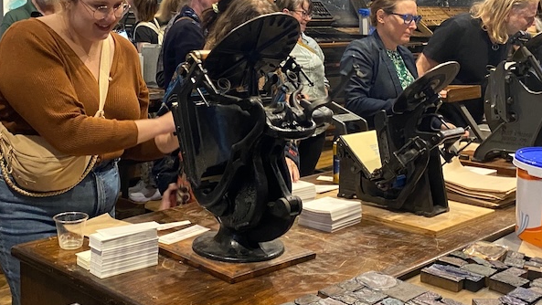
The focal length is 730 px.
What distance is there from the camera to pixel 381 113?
2.21 meters

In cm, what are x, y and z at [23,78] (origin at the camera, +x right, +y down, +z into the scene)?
(-64, -19, 185)

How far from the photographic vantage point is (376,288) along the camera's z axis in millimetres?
1348

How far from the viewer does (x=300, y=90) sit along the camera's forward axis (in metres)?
1.69

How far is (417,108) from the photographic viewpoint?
7.27ft

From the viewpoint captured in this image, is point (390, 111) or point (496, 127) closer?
point (390, 111)

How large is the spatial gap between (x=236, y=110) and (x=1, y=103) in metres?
0.74

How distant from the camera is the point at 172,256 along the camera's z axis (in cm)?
174

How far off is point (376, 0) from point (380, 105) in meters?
0.57

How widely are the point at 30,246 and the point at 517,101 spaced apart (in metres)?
2.02

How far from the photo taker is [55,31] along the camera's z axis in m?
1.94

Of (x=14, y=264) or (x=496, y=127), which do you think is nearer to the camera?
(x=14, y=264)

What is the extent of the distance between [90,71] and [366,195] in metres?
0.93

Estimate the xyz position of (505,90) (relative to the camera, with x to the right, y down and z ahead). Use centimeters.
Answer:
(93, -24, 301)

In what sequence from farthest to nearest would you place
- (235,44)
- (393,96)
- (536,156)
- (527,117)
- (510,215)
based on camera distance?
(393,96)
(527,117)
(510,215)
(536,156)
(235,44)

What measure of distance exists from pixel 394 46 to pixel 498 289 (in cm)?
231

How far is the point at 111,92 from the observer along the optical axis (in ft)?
6.83

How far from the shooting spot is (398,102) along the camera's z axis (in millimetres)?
2179

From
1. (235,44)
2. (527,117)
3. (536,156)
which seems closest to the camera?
(235,44)

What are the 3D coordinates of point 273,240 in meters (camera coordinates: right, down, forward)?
(0.01, 0.21, 1.78)

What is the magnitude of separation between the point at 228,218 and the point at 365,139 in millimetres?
825

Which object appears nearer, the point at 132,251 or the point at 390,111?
the point at 132,251

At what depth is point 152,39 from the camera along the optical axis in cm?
504
